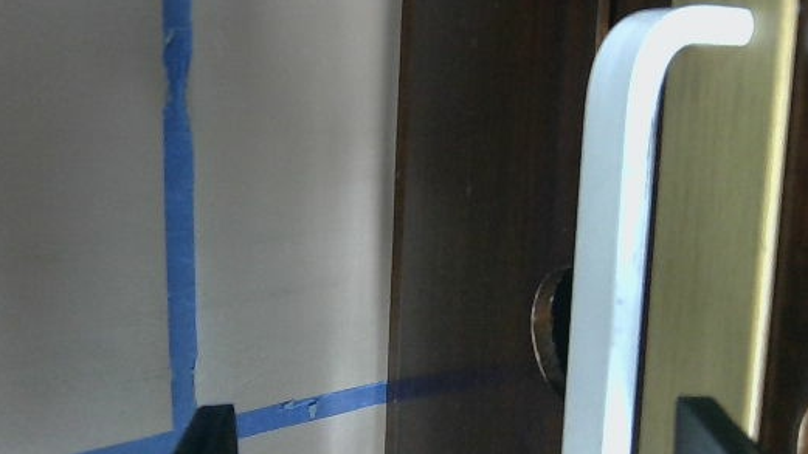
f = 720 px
Query: How deep is the drawer at x=492, y=172 relative to the fingertips, in the gripper's pointing direction?
Result: ~8.4 cm
Query: do i go right to grab the drawer at x=492, y=172?
Result: yes
Query: How far do you have to raise or lower the gripper, in its own frame, to point straight at the drawer at x=492, y=172?
Result: up: 4.4 cm
